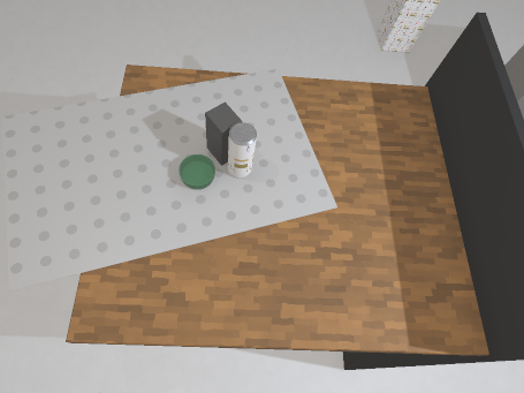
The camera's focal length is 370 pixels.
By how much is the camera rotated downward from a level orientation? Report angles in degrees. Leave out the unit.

63

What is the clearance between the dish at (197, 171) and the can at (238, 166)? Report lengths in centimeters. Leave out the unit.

2.8

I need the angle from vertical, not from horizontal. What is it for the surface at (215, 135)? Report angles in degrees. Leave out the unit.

1

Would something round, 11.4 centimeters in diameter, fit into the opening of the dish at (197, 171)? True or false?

false

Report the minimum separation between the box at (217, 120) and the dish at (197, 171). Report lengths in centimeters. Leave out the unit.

1.7

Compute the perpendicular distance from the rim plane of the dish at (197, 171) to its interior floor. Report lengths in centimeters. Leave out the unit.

2.2

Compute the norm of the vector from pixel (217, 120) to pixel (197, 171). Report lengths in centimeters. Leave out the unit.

13.8

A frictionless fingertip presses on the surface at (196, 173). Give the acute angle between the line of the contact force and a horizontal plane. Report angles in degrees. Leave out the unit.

90

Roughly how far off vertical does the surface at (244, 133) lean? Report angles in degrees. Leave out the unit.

90

